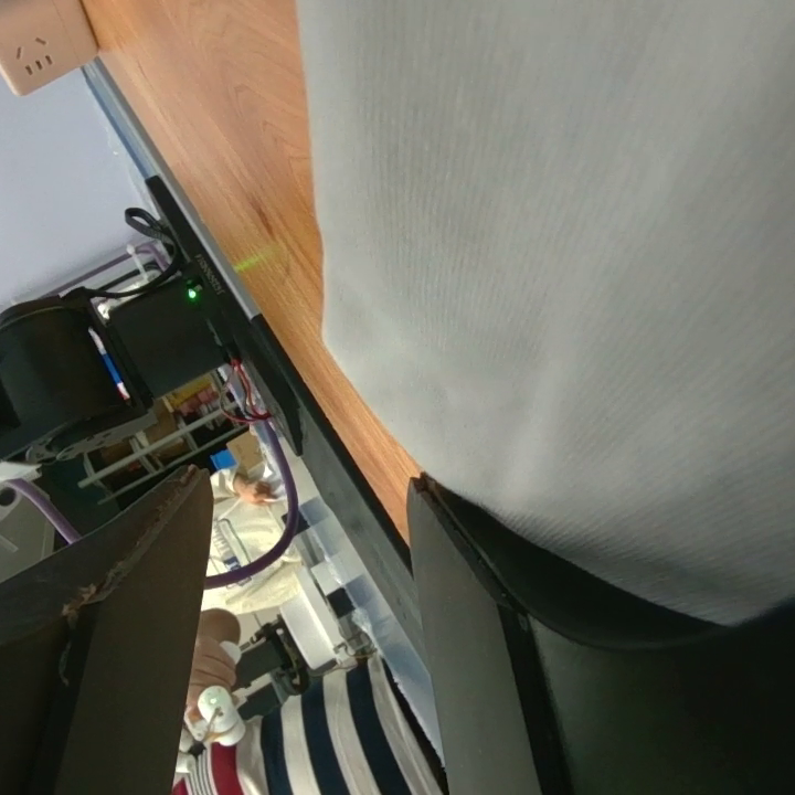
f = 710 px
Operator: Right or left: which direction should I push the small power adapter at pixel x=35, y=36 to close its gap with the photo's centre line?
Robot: right
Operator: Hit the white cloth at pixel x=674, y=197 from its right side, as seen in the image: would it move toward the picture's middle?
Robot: yes
